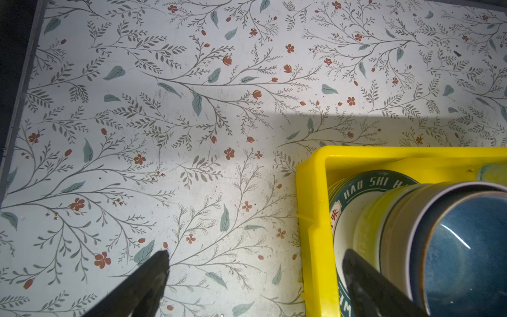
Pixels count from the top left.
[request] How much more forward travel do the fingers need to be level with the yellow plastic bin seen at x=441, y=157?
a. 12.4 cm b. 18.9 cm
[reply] a
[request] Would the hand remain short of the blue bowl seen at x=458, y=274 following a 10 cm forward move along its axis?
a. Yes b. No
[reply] b
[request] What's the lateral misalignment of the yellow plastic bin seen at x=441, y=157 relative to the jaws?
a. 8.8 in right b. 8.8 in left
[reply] a
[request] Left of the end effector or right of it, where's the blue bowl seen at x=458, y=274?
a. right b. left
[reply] a
